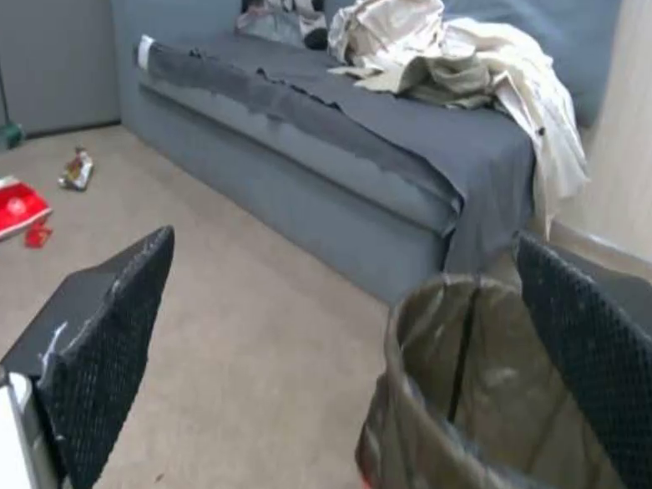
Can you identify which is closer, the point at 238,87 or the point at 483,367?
the point at 483,367

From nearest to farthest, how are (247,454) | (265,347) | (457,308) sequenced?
(457,308), (247,454), (265,347)

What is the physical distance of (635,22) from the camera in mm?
1125

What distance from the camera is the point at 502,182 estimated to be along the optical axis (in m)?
0.84

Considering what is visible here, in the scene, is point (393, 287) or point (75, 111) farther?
point (75, 111)

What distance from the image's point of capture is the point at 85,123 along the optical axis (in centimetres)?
153.0

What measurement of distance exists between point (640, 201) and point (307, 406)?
42.59 inches

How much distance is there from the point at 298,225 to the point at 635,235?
0.96m

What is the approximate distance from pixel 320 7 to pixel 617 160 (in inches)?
39.86

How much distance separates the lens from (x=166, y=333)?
2.423ft

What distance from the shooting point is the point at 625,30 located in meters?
1.14

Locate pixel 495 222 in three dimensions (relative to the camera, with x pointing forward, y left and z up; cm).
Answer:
(85.8, -34.2, 3.2)

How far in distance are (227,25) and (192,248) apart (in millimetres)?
947

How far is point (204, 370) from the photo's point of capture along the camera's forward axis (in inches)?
26.88

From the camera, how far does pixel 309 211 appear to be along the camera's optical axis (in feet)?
3.24

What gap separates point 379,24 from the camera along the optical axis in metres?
1.21

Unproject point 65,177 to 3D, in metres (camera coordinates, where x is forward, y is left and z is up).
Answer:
(1.165, 0.776, 0.149)
